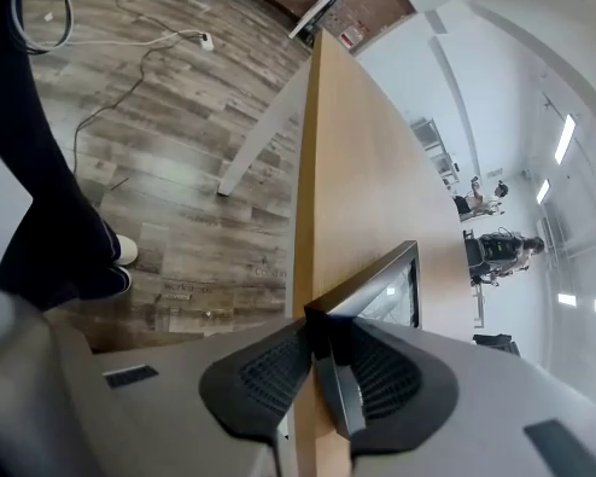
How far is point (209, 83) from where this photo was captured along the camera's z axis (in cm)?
81.8

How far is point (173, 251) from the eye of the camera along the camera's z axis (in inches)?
24.20

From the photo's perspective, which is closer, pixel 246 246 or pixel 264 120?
pixel 264 120

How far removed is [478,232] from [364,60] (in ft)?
17.950

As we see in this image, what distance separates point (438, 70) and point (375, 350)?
3.894m

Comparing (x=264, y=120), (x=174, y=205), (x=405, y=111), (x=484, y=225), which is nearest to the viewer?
(x=264, y=120)

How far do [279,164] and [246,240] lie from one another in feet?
1.594

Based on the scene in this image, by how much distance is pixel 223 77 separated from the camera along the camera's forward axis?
88.2 cm

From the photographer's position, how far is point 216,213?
2.435 feet

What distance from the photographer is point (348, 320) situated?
102 millimetres

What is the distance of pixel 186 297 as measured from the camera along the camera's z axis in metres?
0.609

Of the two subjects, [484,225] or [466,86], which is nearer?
[466,86]

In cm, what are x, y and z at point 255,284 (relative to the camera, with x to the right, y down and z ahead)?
(-18.5, 19.6, 77.8)

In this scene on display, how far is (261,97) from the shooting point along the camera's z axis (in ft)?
3.384

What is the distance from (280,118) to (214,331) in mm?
746

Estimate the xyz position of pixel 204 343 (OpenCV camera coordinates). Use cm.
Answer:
(-4.6, 5.0, 7.9)

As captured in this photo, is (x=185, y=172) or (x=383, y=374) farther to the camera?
(x=185, y=172)

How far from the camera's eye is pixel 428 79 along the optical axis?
6.329 feet

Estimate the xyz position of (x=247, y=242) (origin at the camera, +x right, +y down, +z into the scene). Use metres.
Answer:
(-0.219, 0.017, 0.798)

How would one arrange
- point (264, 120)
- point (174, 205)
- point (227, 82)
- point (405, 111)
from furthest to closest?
1. point (405, 111)
2. point (227, 82)
3. point (174, 205)
4. point (264, 120)

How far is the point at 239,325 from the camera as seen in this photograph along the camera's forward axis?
2.287 feet

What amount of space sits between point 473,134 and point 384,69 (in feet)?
8.471

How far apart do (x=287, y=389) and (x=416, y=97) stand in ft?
13.427
